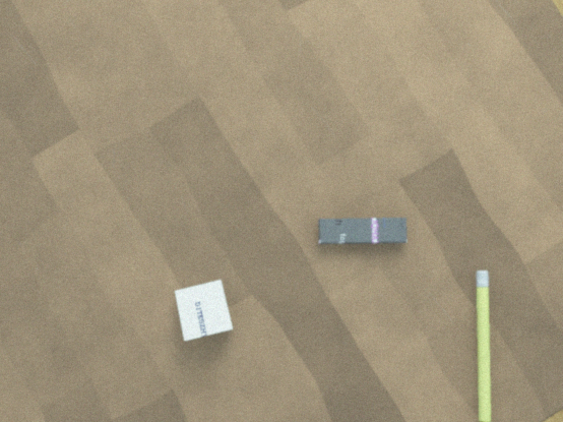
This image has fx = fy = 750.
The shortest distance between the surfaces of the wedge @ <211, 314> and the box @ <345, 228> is 9.2 cm.
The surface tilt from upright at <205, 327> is 58 degrees.
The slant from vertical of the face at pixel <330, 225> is 90 degrees.
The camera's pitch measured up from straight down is 8 degrees.
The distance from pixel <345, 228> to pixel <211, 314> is 13.9 cm.
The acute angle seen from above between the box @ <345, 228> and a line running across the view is 1 degree.
